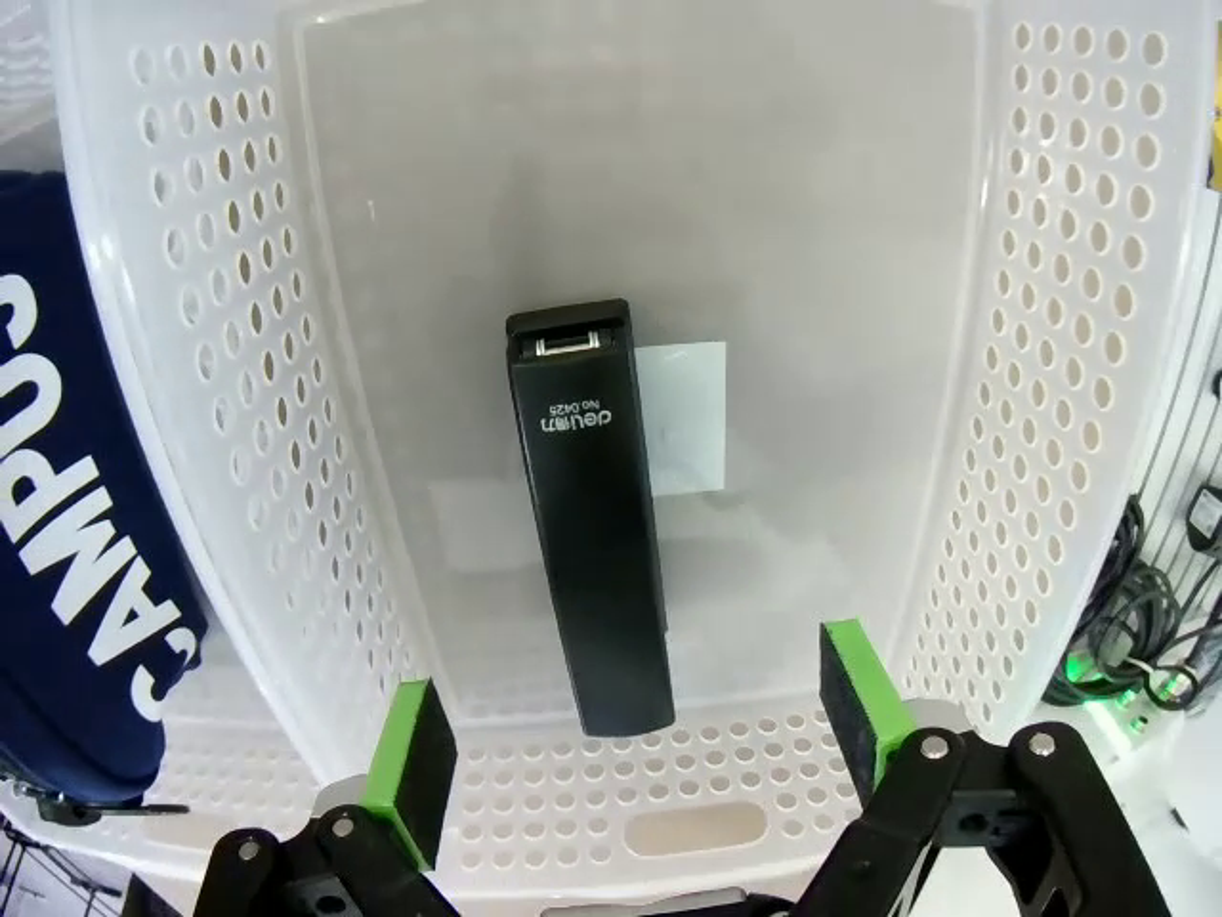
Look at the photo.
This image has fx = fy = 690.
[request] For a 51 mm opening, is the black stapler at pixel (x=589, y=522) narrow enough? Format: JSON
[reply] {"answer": true}
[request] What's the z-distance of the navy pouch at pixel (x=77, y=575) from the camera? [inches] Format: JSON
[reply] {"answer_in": 6.3}
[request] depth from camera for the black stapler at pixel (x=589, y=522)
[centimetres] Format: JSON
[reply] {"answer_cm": 16.6}
